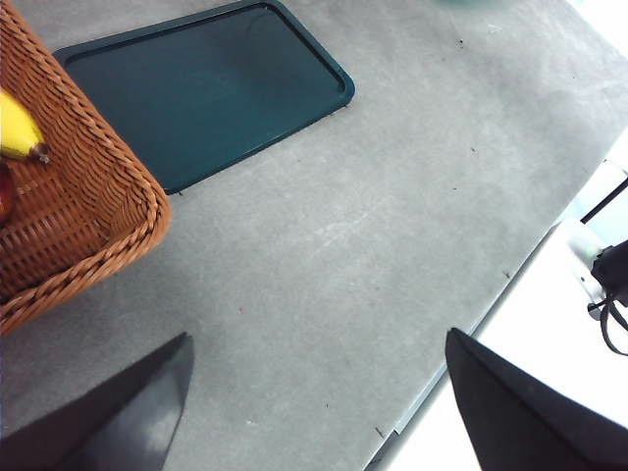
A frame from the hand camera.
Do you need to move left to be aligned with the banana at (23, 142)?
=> yes
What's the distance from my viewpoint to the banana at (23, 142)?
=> 296 millimeters
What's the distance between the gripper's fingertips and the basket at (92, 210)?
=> 265 millimeters
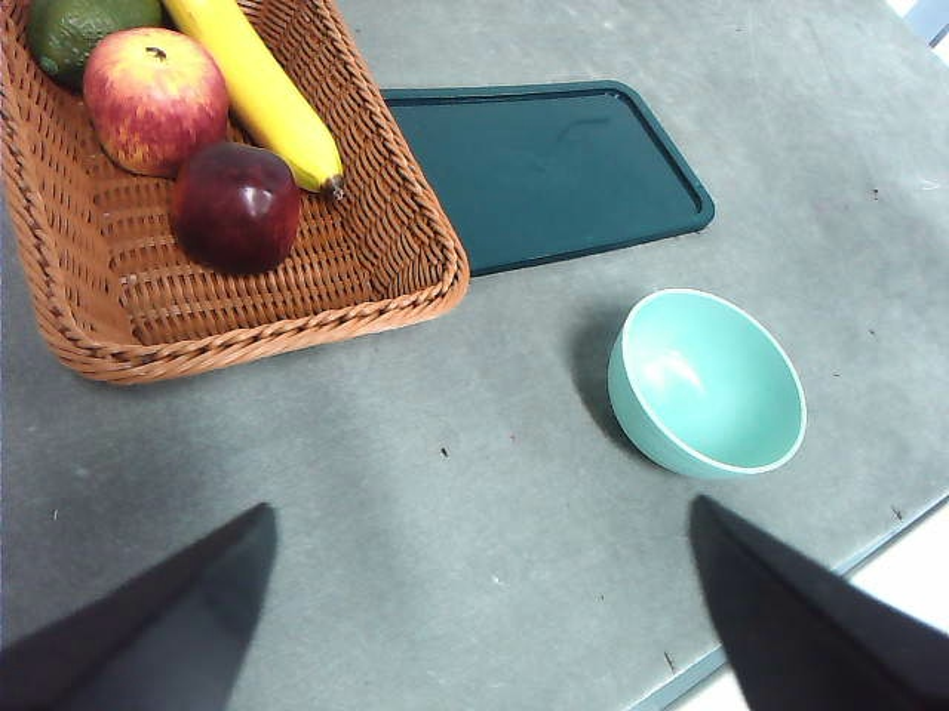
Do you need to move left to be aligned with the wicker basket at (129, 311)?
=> yes
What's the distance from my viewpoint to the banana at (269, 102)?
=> 382 millimeters
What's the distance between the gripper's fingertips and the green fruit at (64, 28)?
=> 377 millimeters
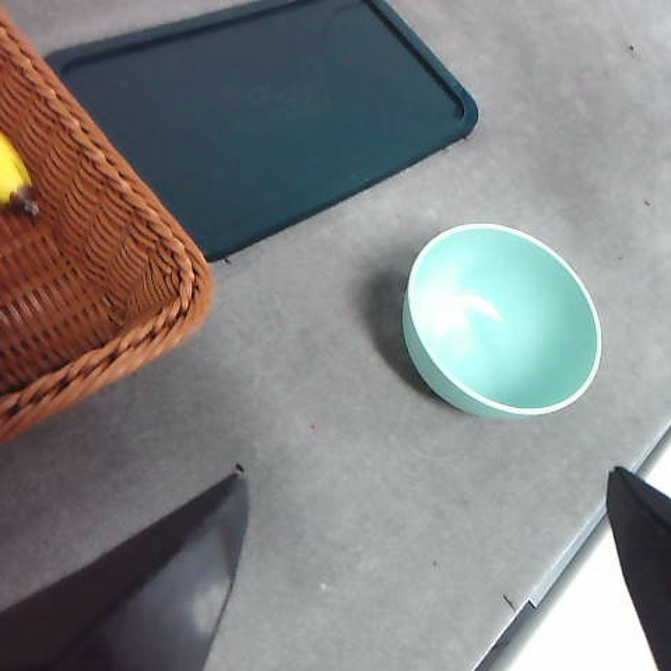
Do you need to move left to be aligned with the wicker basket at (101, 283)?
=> yes
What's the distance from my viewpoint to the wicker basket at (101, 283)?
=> 322 millimeters
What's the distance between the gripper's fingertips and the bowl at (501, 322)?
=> 301 millimeters
